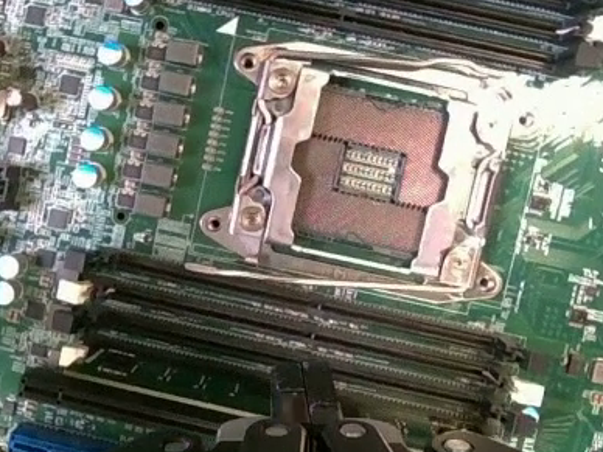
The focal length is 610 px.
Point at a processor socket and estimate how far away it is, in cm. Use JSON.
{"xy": [370, 176], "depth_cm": 20.4}
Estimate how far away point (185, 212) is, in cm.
20.9
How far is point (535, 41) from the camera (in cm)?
19.8
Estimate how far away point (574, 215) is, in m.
0.20
